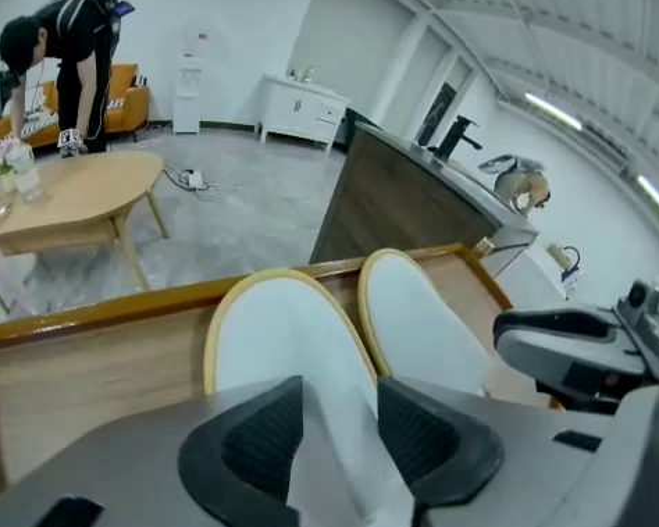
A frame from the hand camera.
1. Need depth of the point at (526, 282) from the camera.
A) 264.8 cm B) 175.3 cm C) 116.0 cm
C
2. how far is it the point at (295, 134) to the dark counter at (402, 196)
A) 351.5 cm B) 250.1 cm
B
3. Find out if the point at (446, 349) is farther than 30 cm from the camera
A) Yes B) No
B
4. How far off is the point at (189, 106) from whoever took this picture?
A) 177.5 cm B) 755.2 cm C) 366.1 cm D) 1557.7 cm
A
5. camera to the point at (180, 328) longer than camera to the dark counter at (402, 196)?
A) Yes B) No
B
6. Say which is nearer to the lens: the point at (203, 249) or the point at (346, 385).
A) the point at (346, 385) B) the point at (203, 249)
A
